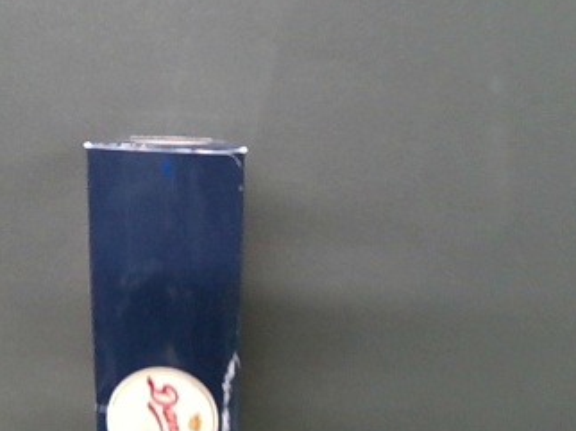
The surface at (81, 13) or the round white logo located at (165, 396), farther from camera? surface at (81, 13)
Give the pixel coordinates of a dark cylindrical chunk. No dark cylindrical chunk in this image.
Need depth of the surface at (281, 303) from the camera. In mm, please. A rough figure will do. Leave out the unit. 319
